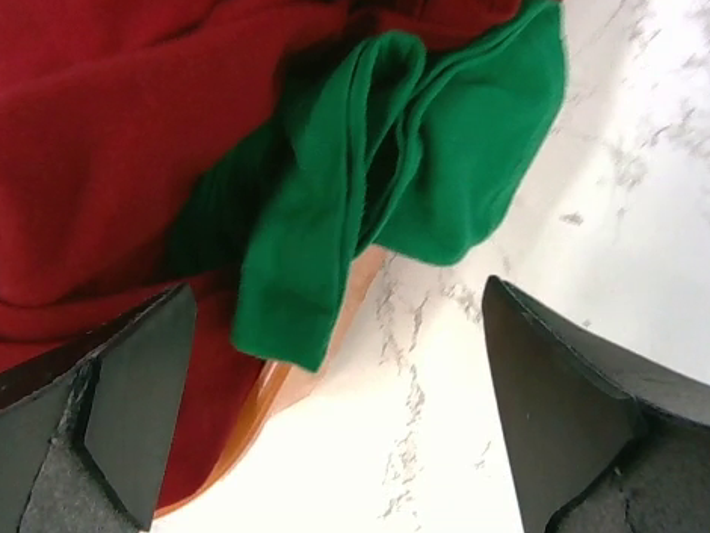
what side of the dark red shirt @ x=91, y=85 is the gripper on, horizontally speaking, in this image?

right

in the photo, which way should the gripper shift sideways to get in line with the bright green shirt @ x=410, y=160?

right

